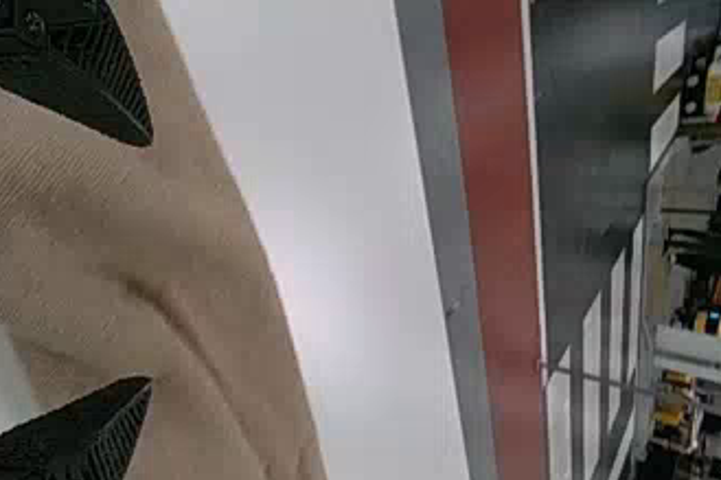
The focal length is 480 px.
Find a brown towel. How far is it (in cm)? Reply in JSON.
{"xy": [104, 253], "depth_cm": 26.7}
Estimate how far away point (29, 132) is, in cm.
23.6
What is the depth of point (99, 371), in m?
0.27
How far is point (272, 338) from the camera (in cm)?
34.9
